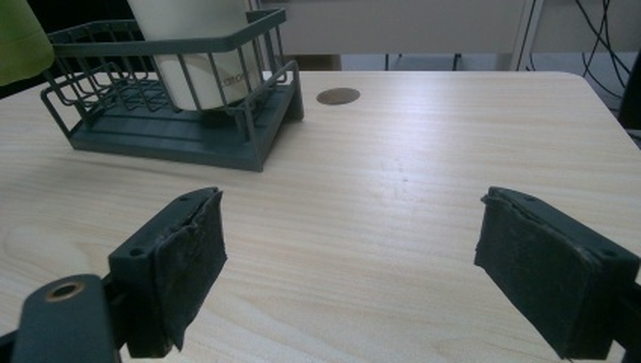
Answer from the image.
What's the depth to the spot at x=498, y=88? From where the picture was taken, the spot at x=498, y=88 is about 35.3 centimetres away.
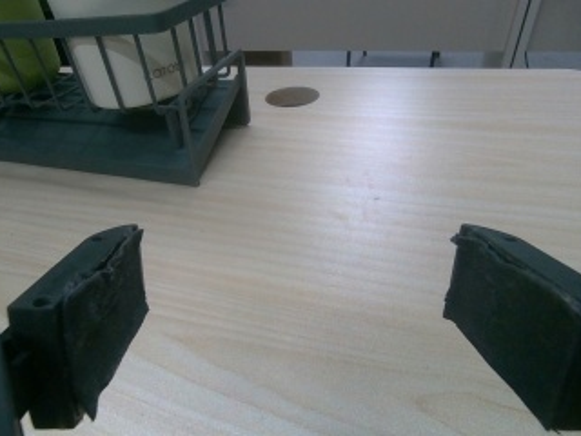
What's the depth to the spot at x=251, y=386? From where the picture was taken, the spot at x=251, y=386 is about 14.7 centimetres away.
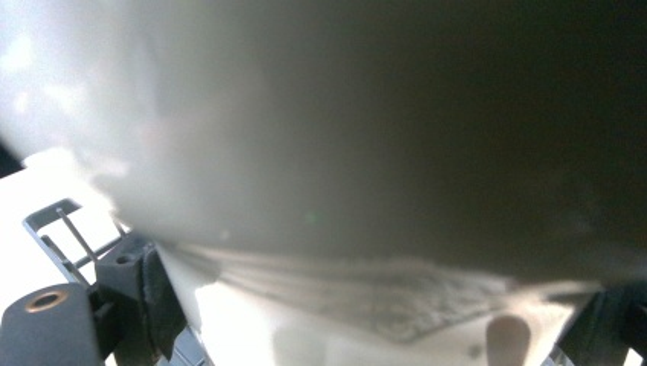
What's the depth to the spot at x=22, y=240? From where the picture was taken, the spot at x=22, y=240 is about 30.3 centimetres away.
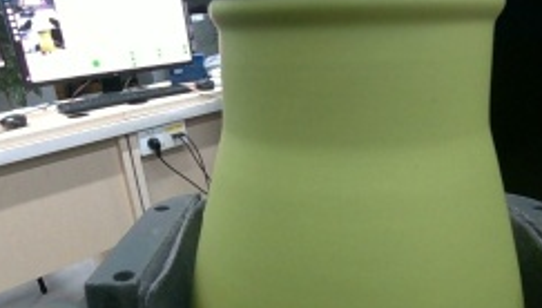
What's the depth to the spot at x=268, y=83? From where the picture was taken, the spot at x=268, y=83 is about 6.7 centimetres away.
